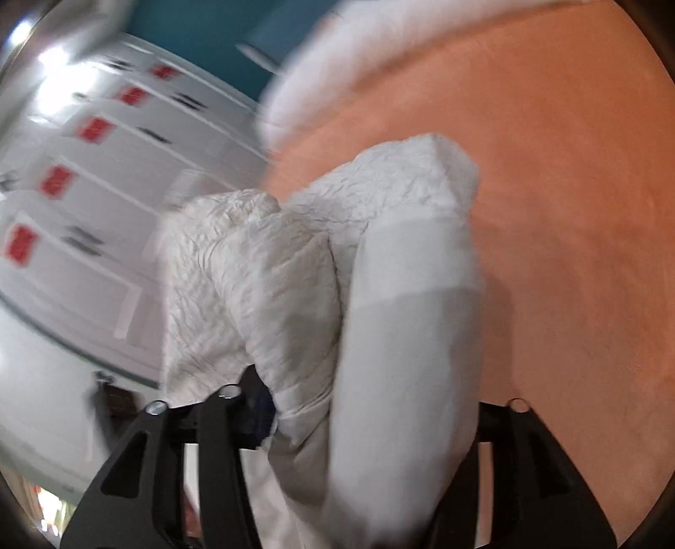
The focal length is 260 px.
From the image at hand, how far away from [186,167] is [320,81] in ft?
3.544

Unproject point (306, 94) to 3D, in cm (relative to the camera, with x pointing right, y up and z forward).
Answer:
(-10.5, 61.5, 73.0)

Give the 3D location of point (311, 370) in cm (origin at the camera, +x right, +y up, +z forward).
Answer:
(-0.9, -3.3, 8.7)

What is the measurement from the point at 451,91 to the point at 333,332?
45.8cm

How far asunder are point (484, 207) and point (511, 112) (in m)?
0.157

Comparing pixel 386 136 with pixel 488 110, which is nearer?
pixel 488 110

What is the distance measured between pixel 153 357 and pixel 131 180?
3.157ft

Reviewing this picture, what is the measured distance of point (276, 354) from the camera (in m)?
0.084

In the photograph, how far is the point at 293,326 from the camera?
0.089m

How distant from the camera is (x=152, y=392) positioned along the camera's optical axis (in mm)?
964

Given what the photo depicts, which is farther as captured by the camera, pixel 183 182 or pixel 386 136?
pixel 183 182

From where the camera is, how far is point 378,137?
17.65 inches

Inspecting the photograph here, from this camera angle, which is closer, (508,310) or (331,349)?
(331,349)

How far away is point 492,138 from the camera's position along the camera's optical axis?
0.237 m

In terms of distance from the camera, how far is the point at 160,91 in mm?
1174

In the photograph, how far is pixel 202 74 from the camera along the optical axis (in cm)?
141.9

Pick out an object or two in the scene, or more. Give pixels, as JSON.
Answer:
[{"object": "garment", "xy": [295, 262]}]

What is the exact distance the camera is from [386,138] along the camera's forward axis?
0.424 meters
